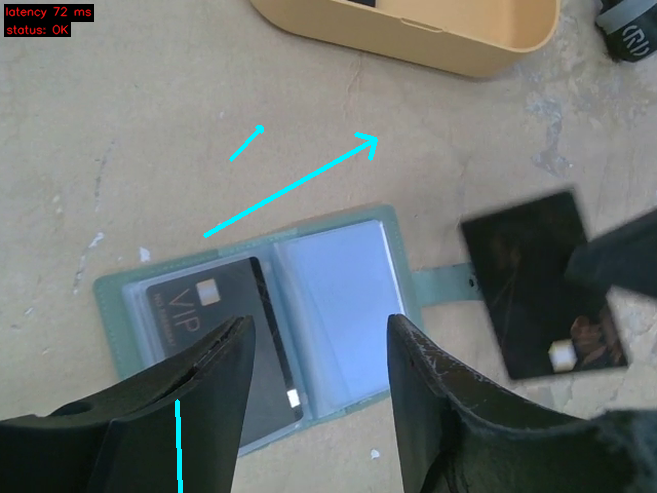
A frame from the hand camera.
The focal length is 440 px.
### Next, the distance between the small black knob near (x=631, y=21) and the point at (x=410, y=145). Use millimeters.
195

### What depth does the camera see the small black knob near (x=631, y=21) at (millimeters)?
303

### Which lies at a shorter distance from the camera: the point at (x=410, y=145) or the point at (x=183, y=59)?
point at (x=183, y=59)

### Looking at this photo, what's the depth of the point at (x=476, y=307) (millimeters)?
275

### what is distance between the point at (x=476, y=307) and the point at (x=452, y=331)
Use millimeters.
23

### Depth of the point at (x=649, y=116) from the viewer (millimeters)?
344

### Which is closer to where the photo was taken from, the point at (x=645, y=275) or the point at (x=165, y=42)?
point at (x=645, y=275)

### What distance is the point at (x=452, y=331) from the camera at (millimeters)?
269

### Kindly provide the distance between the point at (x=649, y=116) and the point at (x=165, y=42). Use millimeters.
361

